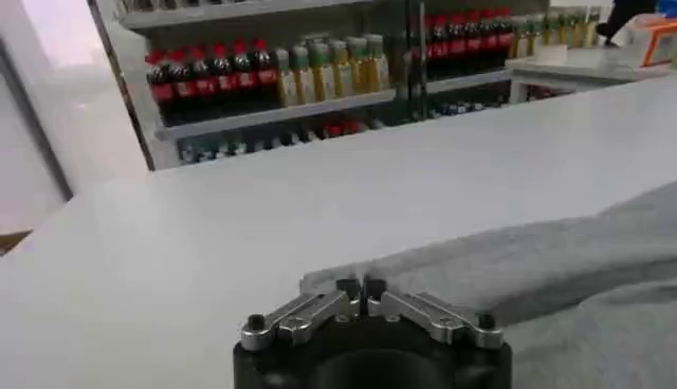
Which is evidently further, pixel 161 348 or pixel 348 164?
pixel 348 164

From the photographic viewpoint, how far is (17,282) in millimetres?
308

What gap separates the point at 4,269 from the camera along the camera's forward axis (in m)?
0.332

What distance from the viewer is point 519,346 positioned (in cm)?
18.6

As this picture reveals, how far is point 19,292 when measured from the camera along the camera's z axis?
294mm

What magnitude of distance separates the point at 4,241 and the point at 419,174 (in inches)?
90.58

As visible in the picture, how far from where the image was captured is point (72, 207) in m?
0.458

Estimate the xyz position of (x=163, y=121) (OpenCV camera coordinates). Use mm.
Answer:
(-630, -278, 1243)

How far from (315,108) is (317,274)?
1.132 meters

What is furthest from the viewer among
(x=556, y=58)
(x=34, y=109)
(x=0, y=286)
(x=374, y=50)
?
(x=34, y=109)

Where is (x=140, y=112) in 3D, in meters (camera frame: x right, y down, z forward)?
(-0.655, -0.283, 1.139)

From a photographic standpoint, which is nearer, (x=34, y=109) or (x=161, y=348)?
(x=161, y=348)

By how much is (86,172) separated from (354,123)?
4.729 ft

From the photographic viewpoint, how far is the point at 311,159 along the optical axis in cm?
52.0

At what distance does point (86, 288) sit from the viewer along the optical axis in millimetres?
288

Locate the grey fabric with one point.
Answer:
(550, 264)

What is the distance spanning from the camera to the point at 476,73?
4.662 ft

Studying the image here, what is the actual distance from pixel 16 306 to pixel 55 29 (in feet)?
5.981
